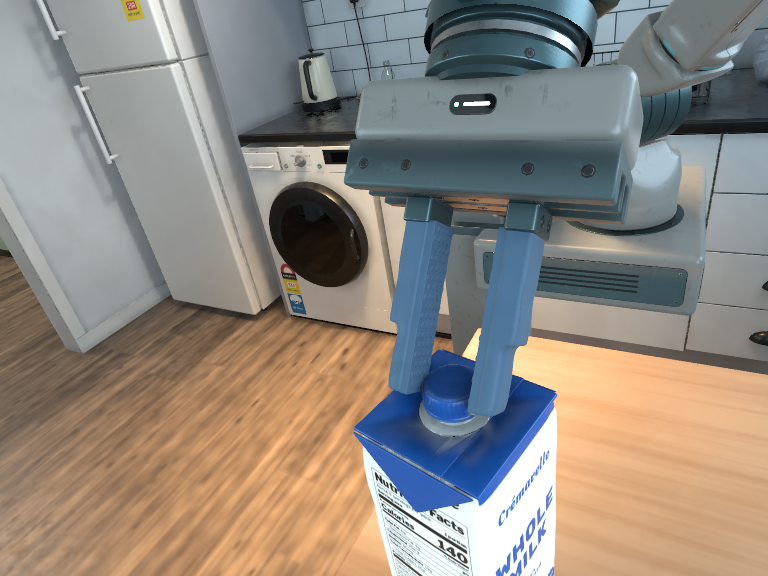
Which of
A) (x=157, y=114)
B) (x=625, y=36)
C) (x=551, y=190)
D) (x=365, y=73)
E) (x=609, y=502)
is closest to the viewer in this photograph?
(x=551, y=190)

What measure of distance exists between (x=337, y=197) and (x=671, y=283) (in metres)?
1.458

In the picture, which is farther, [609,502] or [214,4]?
[214,4]

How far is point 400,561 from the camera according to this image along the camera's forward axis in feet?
0.875

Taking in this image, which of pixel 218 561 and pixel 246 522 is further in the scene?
pixel 246 522

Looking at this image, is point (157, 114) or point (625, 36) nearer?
point (625, 36)

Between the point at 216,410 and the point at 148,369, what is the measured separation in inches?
21.05

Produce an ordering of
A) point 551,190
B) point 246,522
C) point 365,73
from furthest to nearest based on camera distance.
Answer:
1. point 365,73
2. point 246,522
3. point 551,190

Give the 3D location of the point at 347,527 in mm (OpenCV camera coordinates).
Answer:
(-106, 693, 1477)

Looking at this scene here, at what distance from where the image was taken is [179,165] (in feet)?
7.241

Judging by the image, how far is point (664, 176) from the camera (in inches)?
27.18

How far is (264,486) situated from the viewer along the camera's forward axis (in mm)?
1651

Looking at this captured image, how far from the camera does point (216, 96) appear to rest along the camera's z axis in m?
2.145

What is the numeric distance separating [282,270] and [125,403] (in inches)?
34.02

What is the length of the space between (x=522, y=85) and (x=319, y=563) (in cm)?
148.2

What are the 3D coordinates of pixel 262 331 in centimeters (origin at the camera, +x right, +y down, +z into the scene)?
(-58.5, 20.9, 245.6)

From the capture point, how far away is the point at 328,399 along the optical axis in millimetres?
1964

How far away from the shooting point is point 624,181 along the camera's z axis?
0.188m

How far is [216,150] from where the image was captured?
2.179 metres

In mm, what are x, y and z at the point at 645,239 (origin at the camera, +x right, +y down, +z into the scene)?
(352, -65, 686)

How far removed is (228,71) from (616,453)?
2005 millimetres

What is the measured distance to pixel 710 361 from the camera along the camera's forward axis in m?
1.691

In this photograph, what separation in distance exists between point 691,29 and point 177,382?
2179mm
